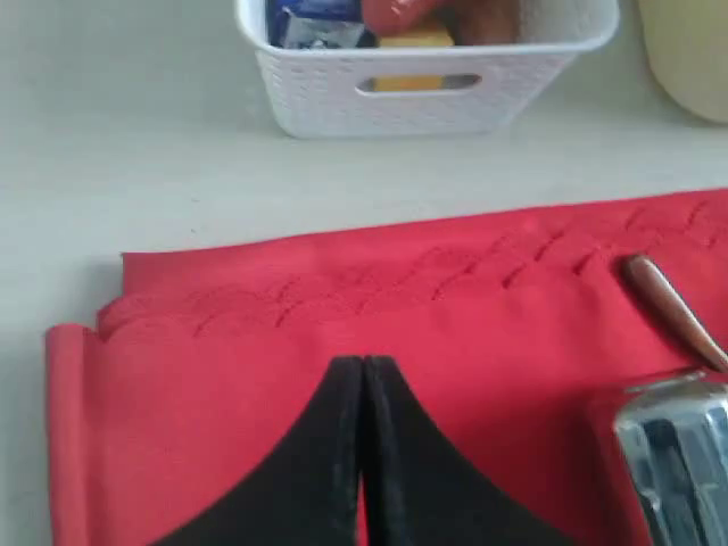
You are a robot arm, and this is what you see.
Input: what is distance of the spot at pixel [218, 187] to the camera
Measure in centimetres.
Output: Approximately 27.9 centimetres.
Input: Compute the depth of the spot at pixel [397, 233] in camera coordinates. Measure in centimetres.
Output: Around 27.1 centimetres.
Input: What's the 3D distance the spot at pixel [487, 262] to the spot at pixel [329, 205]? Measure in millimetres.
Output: My estimate is 83 millimetres.
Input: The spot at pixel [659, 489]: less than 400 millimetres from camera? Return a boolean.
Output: True
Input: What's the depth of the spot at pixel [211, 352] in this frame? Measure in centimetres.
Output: The camera is 25.0 centimetres from the spot at pixel [211, 352].
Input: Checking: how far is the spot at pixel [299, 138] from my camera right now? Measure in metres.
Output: It's 0.289 metres away.
